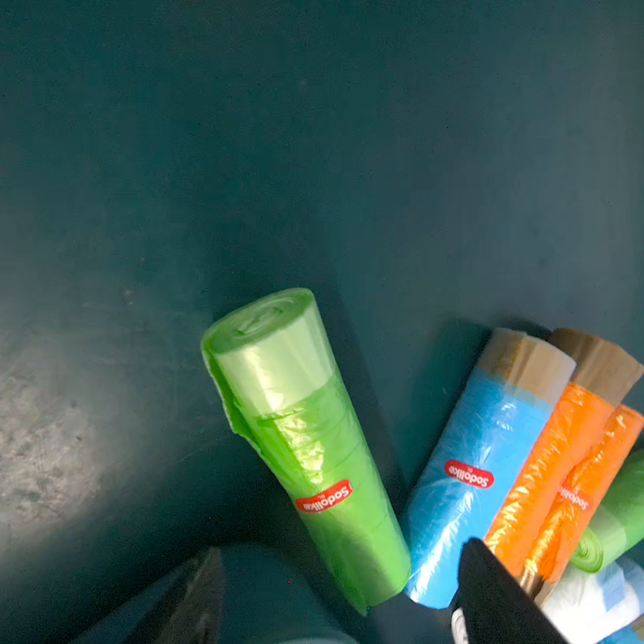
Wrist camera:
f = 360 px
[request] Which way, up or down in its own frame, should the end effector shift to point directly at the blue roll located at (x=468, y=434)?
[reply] Down.
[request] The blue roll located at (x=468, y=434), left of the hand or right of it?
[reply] Right.
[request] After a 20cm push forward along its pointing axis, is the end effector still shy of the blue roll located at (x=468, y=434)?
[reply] No.
